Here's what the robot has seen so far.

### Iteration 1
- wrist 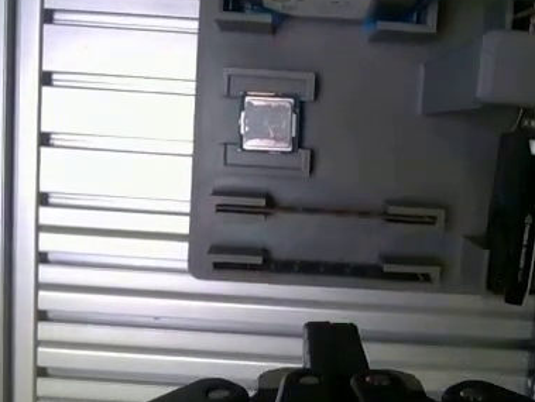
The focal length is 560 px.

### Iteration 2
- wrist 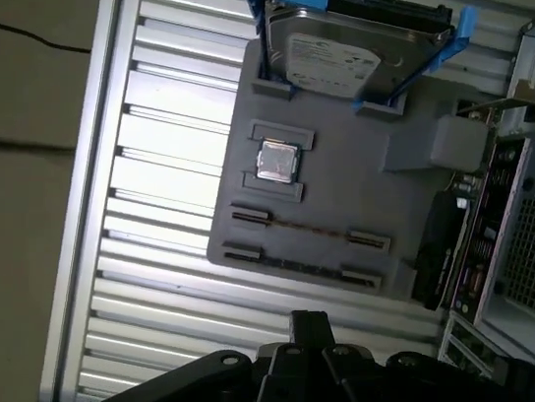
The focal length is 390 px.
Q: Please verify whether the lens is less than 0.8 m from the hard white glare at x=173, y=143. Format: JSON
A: {"estimate": true}
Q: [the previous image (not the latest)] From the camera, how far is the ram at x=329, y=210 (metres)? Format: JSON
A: {"estimate_m": 0.356}
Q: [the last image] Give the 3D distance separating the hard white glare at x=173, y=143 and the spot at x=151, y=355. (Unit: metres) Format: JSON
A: {"estimate_m": 0.205}
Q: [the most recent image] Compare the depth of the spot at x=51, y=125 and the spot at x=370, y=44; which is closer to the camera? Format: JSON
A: {"estimate": "spot at x=370, y=44"}
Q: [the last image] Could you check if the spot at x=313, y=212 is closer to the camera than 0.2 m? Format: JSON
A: {"estimate": false}
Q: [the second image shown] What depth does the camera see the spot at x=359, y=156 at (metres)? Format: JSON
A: {"estimate_m": 0.351}
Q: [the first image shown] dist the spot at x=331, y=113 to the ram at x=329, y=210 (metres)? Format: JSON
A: {"estimate_m": 0.062}
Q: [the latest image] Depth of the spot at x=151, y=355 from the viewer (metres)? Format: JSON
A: {"estimate_m": 0.377}
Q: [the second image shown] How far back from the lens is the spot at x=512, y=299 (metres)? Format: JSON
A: {"estimate_m": 0.274}
